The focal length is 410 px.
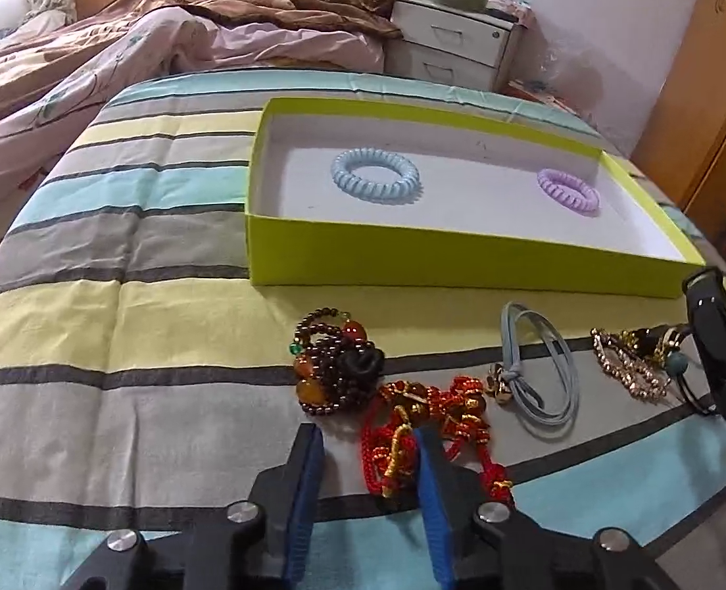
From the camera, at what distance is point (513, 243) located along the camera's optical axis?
16.5 cm

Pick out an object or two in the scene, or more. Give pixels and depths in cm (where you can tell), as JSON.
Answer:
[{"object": "striped cloth", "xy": [111, 397], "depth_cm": 11.9}, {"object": "red bead string", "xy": [444, 403]}]

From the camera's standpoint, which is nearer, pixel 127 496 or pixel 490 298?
pixel 127 496

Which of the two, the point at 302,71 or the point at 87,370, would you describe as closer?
the point at 87,370

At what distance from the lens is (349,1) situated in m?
1.150

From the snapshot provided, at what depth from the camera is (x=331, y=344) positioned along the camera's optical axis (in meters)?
0.133

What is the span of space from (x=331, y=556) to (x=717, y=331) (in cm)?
15.2

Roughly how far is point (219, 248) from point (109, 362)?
0.242 feet

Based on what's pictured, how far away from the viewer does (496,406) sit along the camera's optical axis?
14.4 centimetres

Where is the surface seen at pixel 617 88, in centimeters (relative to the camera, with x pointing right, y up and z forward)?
(103.2, 88.0, 126.3)

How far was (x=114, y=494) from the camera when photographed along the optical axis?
9.6cm

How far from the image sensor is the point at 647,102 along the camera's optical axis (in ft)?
4.038

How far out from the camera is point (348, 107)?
0.259 m

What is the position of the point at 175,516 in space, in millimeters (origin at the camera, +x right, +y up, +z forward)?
(-56, -64, 97)

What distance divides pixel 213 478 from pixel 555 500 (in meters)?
0.116

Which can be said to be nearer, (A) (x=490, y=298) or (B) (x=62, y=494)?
(B) (x=62, y=494)

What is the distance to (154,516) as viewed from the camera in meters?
0.095

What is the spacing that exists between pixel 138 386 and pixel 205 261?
0.066 meters
